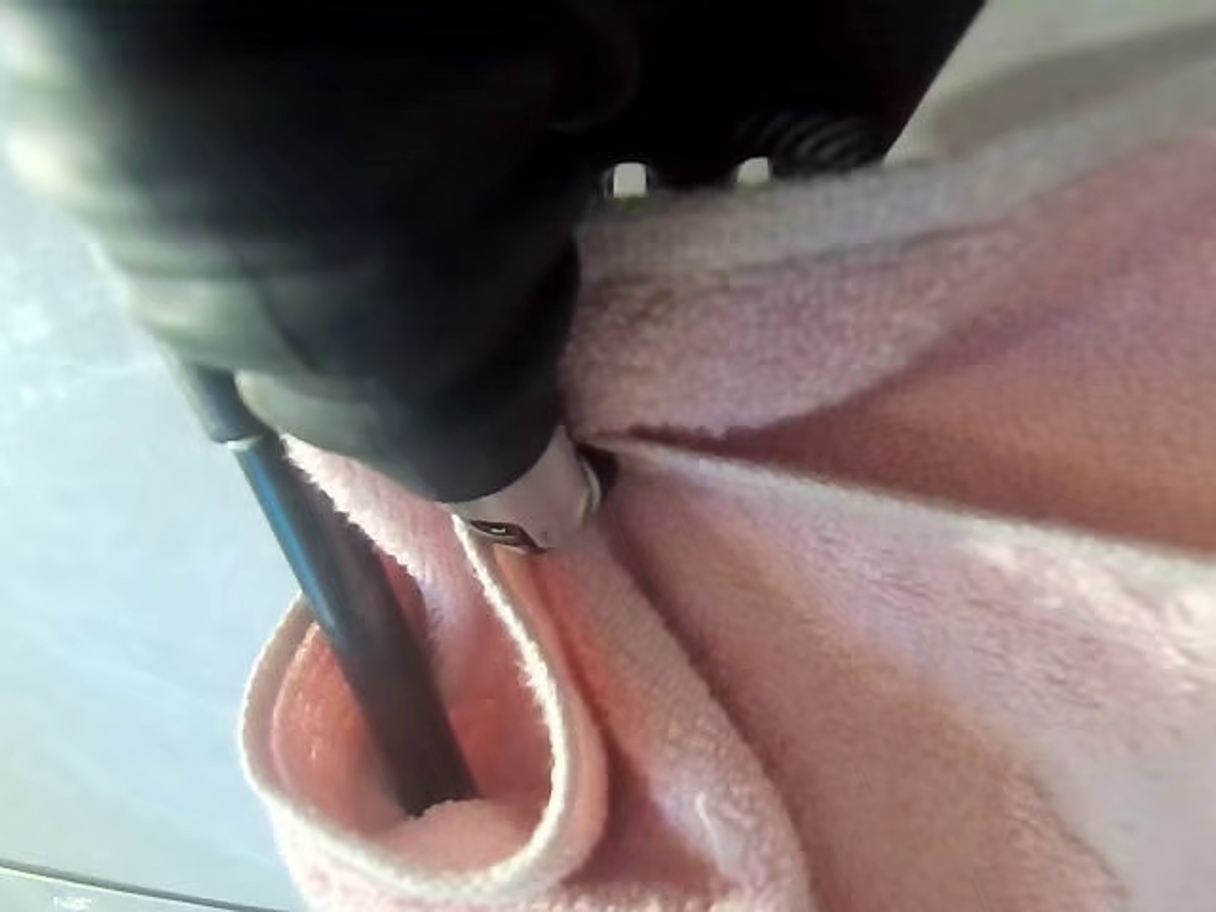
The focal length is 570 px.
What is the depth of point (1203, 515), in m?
0.12
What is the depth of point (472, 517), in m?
0.10
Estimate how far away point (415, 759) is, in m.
0.14
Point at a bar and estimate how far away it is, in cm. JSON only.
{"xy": [352, 608], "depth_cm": 12.8}
